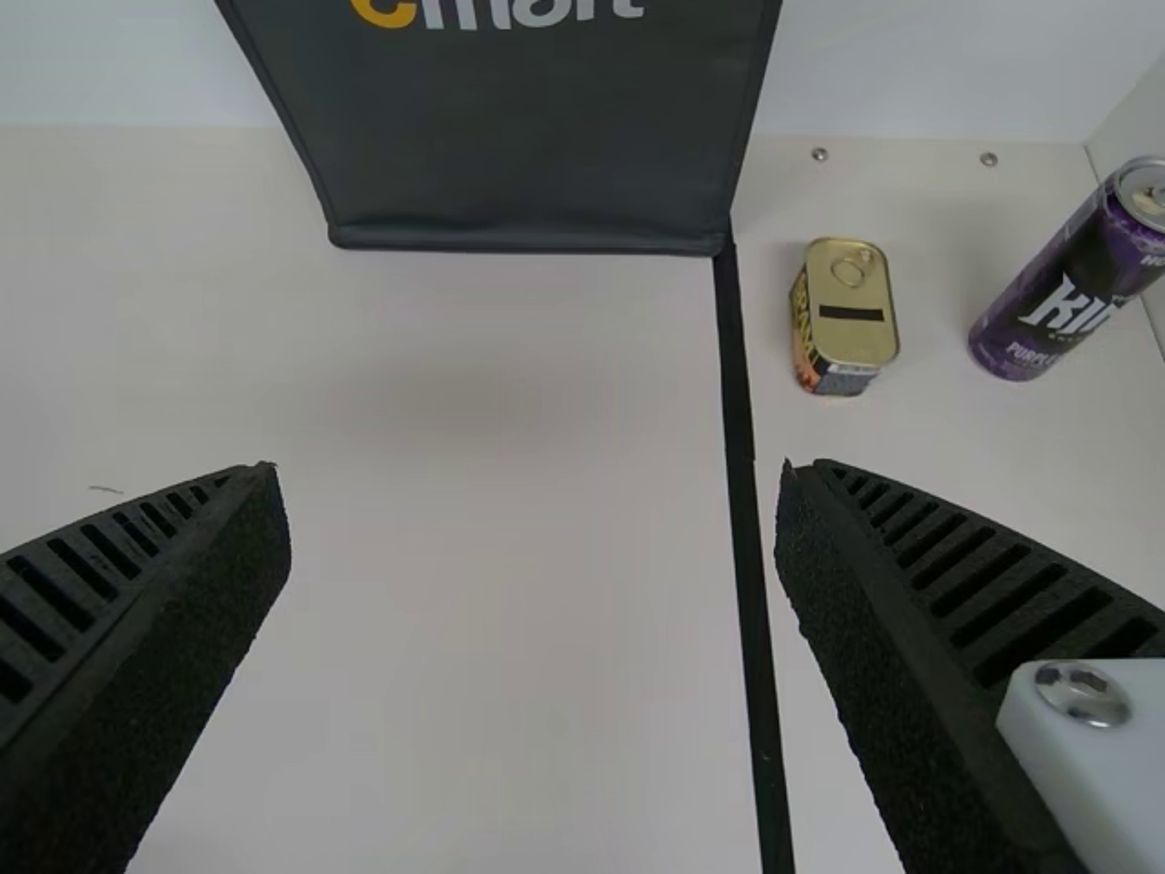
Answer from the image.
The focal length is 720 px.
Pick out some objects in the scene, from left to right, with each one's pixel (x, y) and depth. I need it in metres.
- black emart bag: [428, 124]; 0.444 m
- gold tin can: [845, 332]; 0.462 m
- purple drink can: [1111, 250]; 0.385 m

